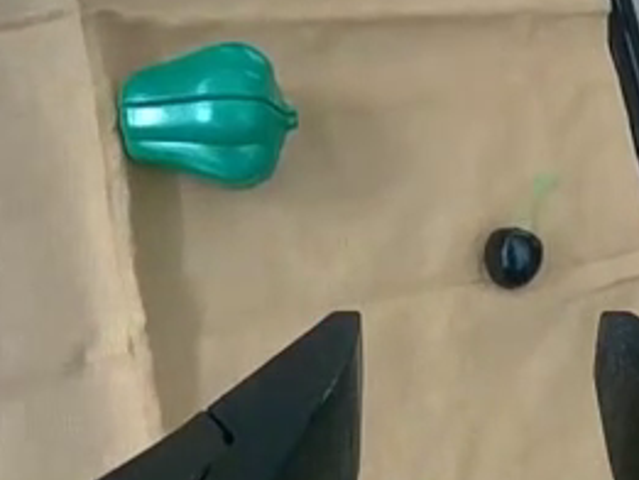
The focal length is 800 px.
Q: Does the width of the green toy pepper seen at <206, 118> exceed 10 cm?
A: No
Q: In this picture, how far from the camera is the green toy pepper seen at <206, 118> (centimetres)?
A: The camera is 26.1 cm from the green toy pepper seen at <206, 118>.
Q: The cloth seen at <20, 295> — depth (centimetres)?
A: Roughly 25.4 cm from the viewpoint.
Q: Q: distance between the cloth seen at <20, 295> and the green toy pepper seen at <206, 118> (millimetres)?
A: Close to 82 mm.
